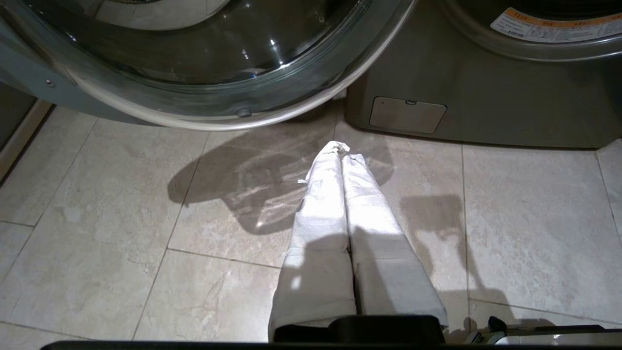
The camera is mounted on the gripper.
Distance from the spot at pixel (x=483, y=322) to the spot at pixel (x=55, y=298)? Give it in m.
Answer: roughly 0.902 metres
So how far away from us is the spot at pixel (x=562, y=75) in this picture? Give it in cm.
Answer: roughly 58.5 centimetres
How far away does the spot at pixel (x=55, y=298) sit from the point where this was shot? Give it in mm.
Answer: roughly 680 millimetres
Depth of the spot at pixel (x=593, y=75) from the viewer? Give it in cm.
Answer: roughly 57.9 centimetres
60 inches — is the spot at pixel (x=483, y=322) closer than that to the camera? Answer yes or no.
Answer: yes
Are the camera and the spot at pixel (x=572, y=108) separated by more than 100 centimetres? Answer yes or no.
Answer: no
